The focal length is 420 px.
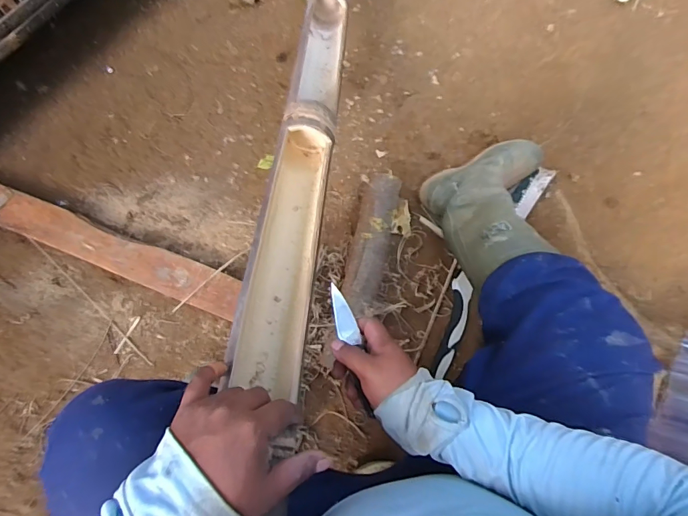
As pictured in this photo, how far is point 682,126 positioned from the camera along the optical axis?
112.0cm

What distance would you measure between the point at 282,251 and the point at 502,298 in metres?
0.345

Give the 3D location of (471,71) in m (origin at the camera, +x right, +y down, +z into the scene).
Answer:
(0.315, -0.470, 1.084)

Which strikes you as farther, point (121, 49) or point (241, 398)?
point (121, 49)

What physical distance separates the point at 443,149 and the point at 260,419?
2.717ft

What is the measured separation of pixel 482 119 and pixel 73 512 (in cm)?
106.8

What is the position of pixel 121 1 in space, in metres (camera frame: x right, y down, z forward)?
(-0.589, -0.678, 1.044)

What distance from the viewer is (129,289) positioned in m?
0.851

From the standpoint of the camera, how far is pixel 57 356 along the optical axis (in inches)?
31.06

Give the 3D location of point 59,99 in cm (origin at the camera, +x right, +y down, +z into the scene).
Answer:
(-69.6, -38.6, 95.2)

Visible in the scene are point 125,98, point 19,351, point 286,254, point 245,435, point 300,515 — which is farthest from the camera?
point 125,98

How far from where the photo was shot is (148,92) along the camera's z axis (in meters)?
0.979

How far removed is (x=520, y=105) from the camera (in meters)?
1.083

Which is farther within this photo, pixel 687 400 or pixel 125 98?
pixel 125 98

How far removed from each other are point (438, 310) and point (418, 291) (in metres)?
0.058

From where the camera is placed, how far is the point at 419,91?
3.390ft

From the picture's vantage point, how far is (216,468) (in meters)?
0.296

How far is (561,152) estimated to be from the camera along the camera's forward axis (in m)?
1.071

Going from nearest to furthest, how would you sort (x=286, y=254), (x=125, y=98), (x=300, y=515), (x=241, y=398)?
(x=241, y=398), (x=300, y=515), (x=286, y=254), (x=125, y=98)

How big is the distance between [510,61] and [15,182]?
1235 mm

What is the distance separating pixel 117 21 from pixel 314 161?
79.3 cm

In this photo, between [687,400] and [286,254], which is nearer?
[286,254]

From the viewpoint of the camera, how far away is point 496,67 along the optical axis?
3.596ft
